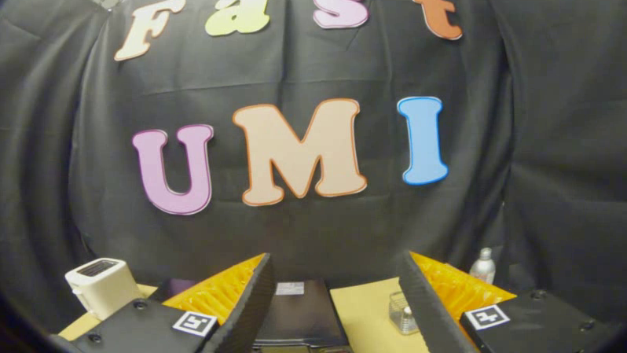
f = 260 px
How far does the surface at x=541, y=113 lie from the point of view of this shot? 609 mm
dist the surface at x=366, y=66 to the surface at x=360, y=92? 109 mm
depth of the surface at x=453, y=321 68 mm
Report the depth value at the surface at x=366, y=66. 738 mm
